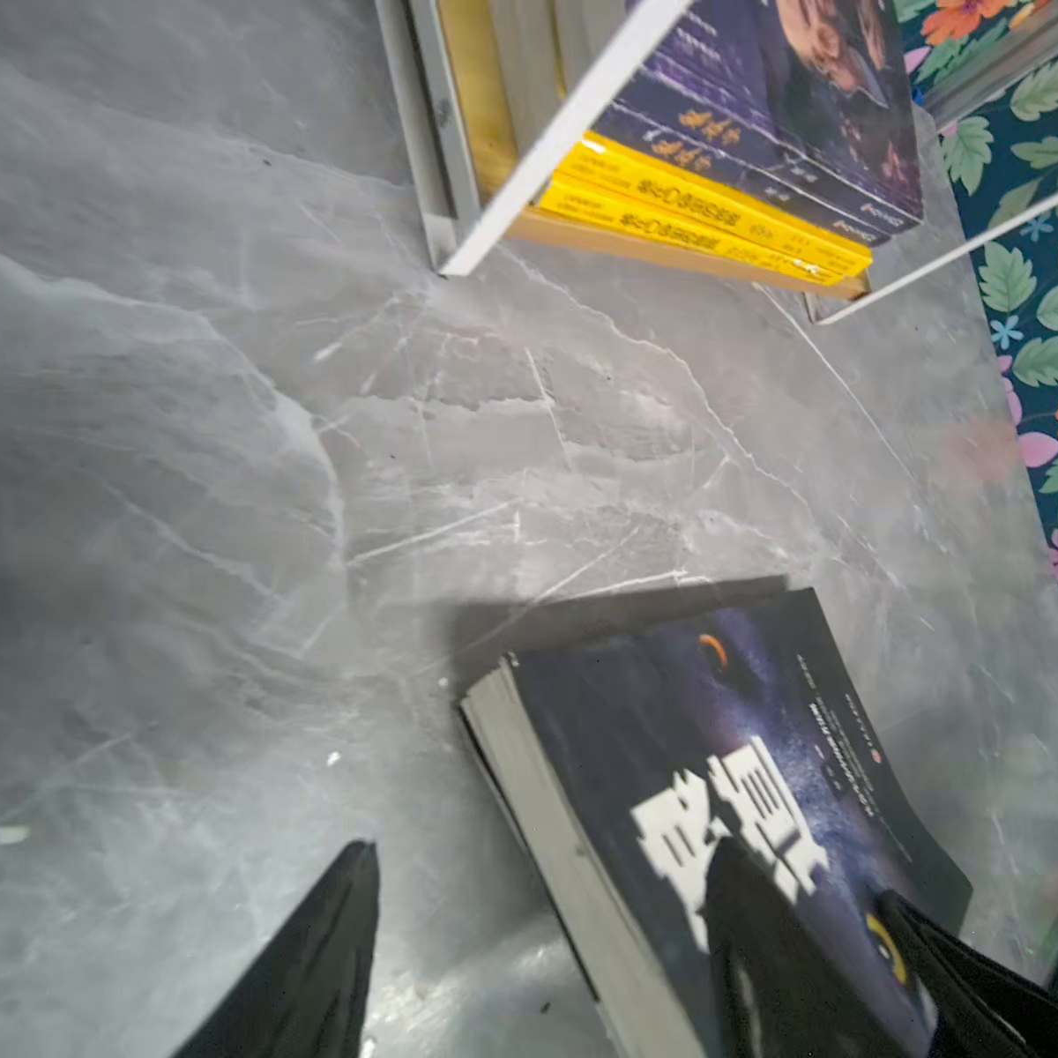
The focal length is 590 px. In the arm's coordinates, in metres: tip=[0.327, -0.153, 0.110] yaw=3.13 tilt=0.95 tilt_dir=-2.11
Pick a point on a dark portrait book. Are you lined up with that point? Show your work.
Dark portrait book: at (679, 736)
Going straight down, the gripper lands at: (345, 818)
Gap right in the picture ≈ 0.098 m
Gap up in the picture ≈ 0.019 m
Picture right, in the arm's axes = (cos(yaw), sin(yaw)) = (cos(3.13), sin(3.13)) = (-1.000, 0.012)
Picture up, in the arm's axes = (-sin(yaw), cos(yaw)) = (-0.012, -1.000)
Move = gap right × picture right + gap up × picture up = 0.098 × (-1.000, 0.012) + 0.019 × (-0.012, -1.000) = (-0.098, -0.018) m
Goal = tip + move = (0.327, -0.153) + (-0.098, -0.018) = (0.229, -0.171) m
Distance to move = √((-0.098)² + (-0.018)²) = 0.100 m
Lined up (within 0.02 m)? 0.100 ≥ 0.02, so no
